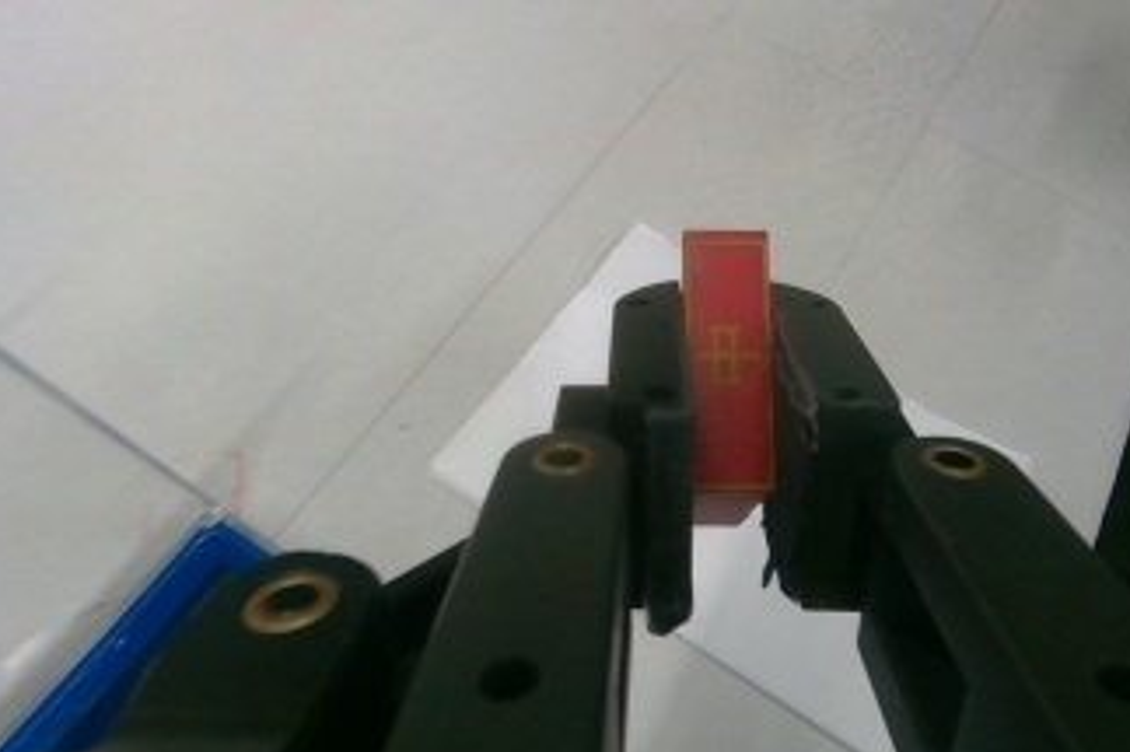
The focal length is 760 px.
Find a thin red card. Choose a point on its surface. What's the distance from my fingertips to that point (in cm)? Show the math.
Where the fingertips would meet: at (698, 386), depth ≈ 10.8 cm
Thin red card: at (729, 379), depth ≈ 10.4 cm
Forward = object depth − fingertip depth = 10.4 − 10.8 = -0.4 cm
Right of the fingertips ≈ 0.4 cm
Down from the fingertips ≈ -0.1 cm
Distance = √(forward² + right² + down²) = √((-0.4)² + 0.4² + (-0.1)²) = 0.6 cm
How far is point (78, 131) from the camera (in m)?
0.24
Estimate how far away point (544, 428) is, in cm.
22.0
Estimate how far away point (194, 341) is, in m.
0.22
